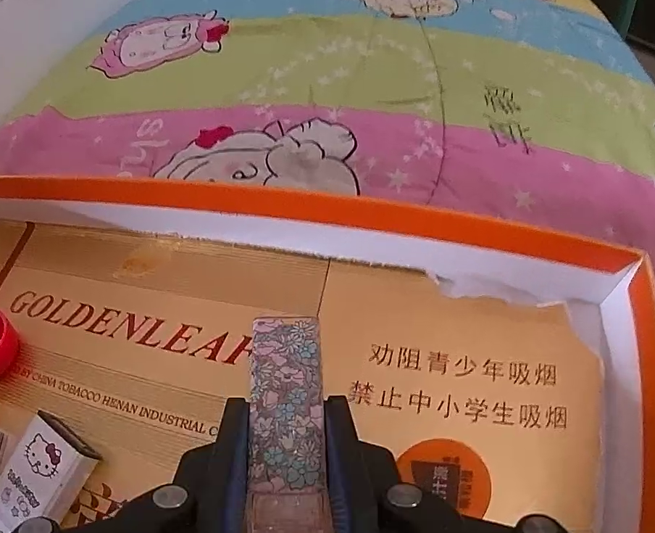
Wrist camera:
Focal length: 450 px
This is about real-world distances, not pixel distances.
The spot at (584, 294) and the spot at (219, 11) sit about 33.6 cm from each other.
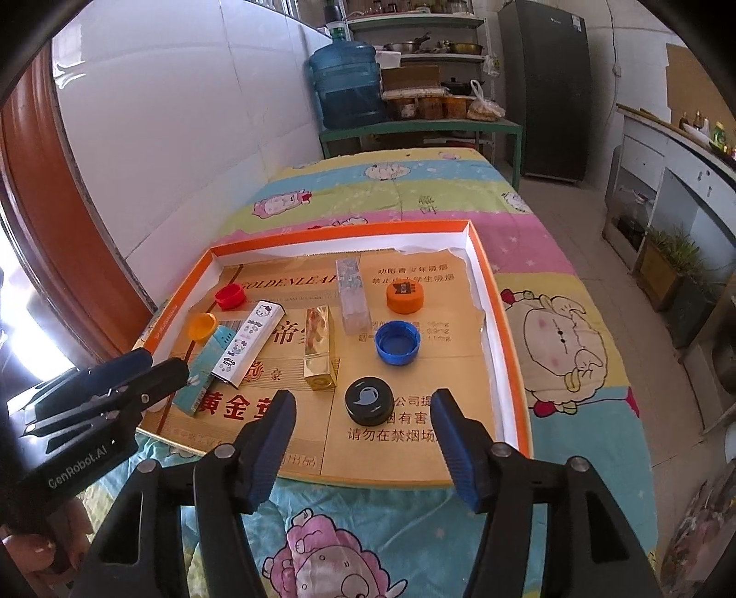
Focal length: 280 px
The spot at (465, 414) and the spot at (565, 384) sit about 7.9 cm from each other.
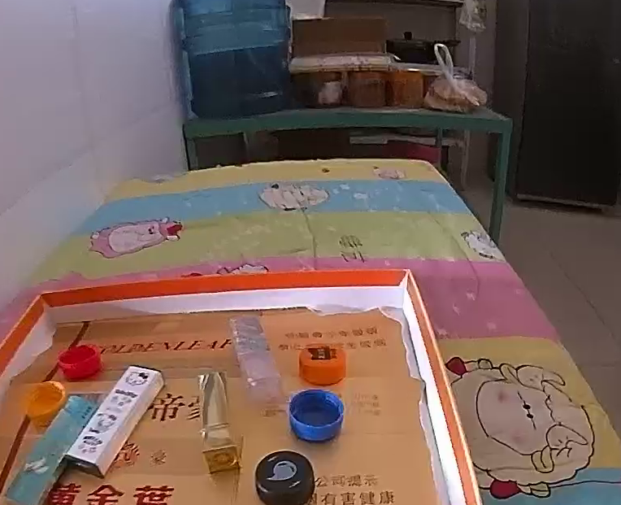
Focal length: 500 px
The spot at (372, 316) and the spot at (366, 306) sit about 1.3 cm from each other.
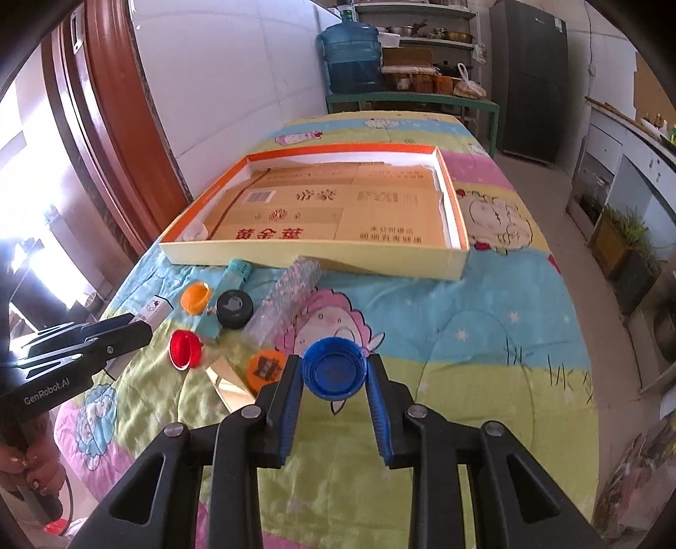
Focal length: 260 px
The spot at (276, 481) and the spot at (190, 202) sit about 44.8 cm from each other.
